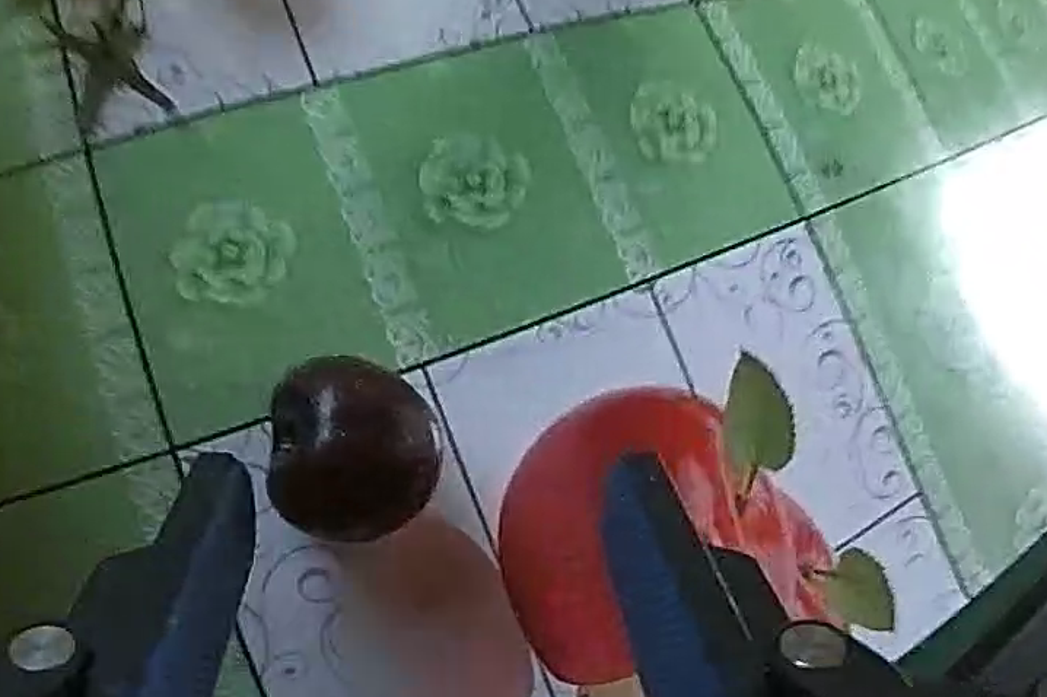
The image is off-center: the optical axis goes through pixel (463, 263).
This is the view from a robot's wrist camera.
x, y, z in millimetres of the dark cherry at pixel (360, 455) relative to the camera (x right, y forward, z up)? (-10, 131, -32)
